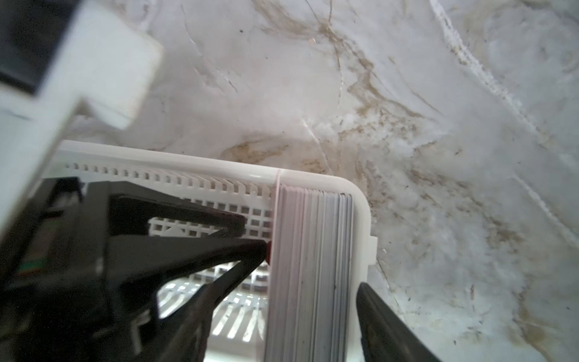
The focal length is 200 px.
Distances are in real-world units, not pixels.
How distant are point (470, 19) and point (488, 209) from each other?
5.67 inches

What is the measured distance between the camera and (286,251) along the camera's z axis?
3.90 inches

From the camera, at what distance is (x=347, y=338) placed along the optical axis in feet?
0.304

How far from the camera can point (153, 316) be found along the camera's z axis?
85mm

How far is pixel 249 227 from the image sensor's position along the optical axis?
15.7 centimetres

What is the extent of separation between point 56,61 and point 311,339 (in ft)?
0.419

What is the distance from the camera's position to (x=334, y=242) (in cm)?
9.9

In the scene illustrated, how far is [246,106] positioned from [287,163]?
0.191ft

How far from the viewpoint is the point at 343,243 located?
0.323ft

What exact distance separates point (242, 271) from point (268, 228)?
4.2 cm

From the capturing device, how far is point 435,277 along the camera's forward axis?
0.144m

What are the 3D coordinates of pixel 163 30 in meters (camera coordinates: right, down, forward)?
(-0.113, -0.130, 0.189)

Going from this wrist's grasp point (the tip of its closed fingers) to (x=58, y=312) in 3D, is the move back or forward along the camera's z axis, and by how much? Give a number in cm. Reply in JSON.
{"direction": "back", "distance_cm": 3.6}

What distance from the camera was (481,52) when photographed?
0.530 feet

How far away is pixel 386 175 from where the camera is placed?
6.12 inches

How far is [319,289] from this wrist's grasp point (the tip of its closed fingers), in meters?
0.017

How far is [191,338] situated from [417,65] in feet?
0.718

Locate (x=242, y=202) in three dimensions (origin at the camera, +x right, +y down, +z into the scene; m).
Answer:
(-0.034, 0.017, 0.161)

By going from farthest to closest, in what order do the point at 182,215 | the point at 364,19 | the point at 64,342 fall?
the point at 364,19, the point at 182,215, the point at 64,342

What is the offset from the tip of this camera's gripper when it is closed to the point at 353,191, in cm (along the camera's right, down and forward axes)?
(3.7, -4.5, 1.2)

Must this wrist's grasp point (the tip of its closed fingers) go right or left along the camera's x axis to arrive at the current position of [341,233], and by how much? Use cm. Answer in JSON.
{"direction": "right", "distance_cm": 2.9}

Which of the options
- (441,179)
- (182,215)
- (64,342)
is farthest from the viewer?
(441,179)

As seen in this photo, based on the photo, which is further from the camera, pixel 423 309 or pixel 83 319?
pixel 423 309

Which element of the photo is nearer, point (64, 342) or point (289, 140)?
point (64, 342)

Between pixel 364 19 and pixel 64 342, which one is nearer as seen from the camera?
pixel 64 342

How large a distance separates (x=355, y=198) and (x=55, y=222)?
127mm

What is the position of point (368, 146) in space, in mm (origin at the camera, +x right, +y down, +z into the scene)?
(66, -25, 159)
